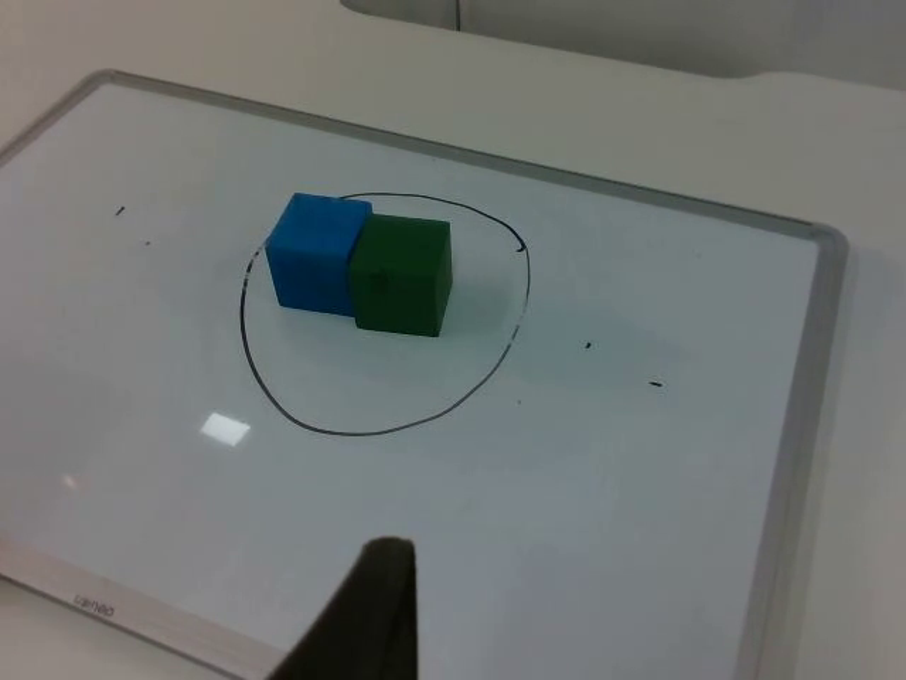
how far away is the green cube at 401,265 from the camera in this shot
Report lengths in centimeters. 47.2 centimeters
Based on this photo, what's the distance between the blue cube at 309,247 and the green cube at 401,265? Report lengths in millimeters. 55 millimeters
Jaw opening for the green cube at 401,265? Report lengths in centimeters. 6.0 centimeters
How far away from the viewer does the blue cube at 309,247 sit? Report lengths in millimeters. 485 millimeters
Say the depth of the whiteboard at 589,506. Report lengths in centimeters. 42.9 centimeters
